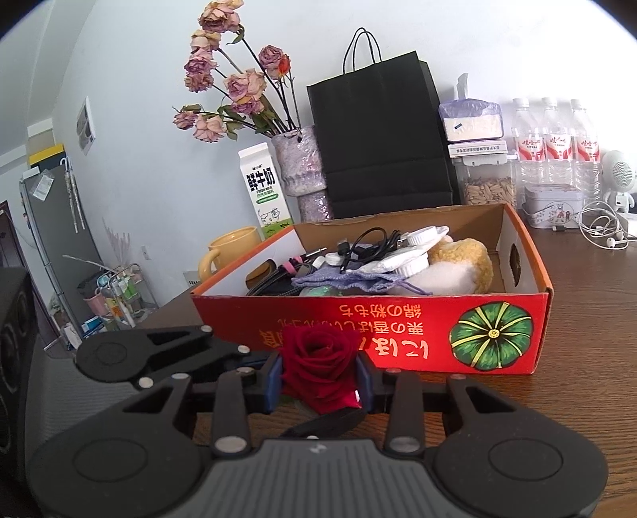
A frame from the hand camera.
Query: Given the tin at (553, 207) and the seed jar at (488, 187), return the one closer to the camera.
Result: The tin
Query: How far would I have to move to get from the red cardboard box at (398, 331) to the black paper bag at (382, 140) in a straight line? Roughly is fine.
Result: ~17 inches
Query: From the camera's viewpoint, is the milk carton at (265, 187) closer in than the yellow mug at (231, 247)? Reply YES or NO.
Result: NO
